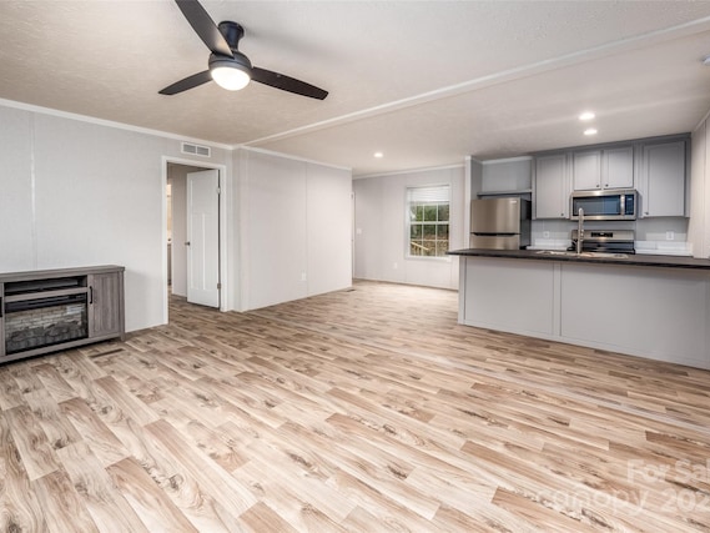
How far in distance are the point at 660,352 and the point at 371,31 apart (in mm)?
3890

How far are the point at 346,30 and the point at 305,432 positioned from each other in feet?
8.42

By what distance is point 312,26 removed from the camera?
7.36 ft

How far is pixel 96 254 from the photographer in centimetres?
415

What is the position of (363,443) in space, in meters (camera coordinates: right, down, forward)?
(0.05, 1.05, 2.12)

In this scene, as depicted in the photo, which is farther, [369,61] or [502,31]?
[369,61]

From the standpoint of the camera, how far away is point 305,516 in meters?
1.58

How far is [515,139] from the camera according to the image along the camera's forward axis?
4934mm

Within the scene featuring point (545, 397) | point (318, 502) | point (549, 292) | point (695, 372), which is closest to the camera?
point (318, 502)

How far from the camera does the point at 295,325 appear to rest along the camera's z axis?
473 cm

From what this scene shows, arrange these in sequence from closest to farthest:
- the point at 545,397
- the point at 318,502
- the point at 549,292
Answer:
the point at 318,502
the point at 545,397
the point at 549,292

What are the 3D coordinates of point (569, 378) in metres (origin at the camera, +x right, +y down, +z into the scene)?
(1.83, 0.96, 3.04)

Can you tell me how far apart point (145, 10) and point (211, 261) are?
402 centimetres

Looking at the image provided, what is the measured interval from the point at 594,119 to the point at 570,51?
6.34 feet

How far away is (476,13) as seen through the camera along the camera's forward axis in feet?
6.88

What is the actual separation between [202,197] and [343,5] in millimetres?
4401

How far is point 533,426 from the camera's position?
2.30m

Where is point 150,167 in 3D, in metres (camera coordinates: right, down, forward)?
(-2.61, -1.26, 4.56)

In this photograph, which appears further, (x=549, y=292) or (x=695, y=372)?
(x=549, y=292)

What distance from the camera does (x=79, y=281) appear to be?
3.80 m

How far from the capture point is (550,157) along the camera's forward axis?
5636 millimetres

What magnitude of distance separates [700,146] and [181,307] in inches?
287

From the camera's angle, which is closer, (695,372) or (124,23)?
(124,23)
